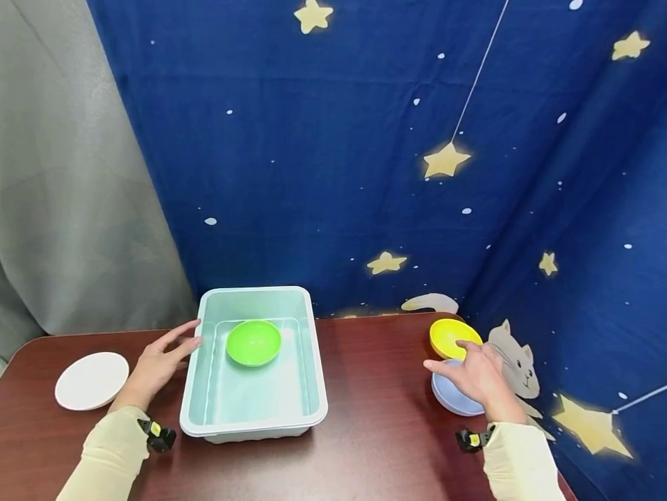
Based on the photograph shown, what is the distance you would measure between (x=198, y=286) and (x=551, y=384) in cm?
65.8

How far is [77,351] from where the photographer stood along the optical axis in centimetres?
63.4

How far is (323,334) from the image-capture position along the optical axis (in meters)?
0.770

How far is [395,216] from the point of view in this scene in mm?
576

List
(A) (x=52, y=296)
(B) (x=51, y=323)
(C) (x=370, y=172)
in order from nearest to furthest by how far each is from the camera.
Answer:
(C) (x=370, y=172), (A) (x=52, y=296), (B) (x=51, y=323)

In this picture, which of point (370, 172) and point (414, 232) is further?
point (414, 232)

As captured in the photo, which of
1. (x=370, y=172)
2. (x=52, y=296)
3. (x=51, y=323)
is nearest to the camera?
(x=370, y=172)

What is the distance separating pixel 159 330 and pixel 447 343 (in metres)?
0.631

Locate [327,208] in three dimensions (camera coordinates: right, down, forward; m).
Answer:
(-0.010, -0.075, 0.532)

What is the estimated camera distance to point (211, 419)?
0.559 meters

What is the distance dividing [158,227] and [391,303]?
530mm

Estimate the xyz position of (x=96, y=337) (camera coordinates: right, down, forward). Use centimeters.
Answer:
(-51.1, 20.8, 67.7)

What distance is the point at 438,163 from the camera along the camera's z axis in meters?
0.514

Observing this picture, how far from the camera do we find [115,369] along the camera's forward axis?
557 millimetres

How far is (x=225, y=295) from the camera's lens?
64.8 centimetres

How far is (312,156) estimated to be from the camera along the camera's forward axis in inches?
18.13

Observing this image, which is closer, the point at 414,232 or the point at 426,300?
the point at 414,232

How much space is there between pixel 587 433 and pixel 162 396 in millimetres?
738

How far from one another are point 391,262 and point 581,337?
12.51 inches

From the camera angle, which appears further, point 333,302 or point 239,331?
point 333,302

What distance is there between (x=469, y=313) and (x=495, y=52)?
0.628 metres

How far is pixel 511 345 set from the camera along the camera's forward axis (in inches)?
26.39

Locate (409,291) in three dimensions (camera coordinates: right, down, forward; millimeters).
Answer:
(173, 105, 766)
